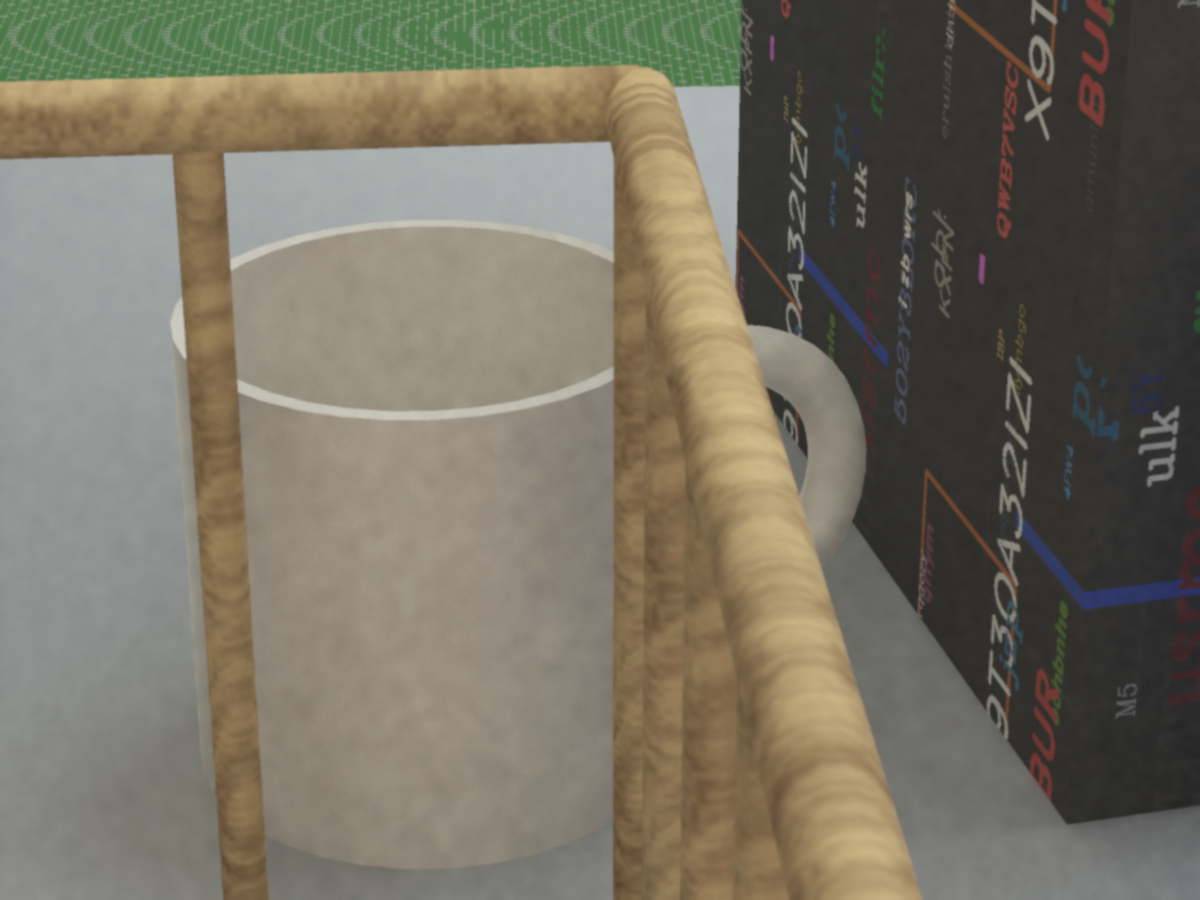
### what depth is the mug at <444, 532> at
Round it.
18 in.

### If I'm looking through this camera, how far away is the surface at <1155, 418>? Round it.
18 in.

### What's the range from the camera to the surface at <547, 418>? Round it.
18 in.

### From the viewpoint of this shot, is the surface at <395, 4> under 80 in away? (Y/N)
N.

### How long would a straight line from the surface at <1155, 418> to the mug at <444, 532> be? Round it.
4 in.

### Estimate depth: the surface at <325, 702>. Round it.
18 in.

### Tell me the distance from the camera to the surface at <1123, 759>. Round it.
19 in.

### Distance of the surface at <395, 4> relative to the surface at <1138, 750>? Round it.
102 in.

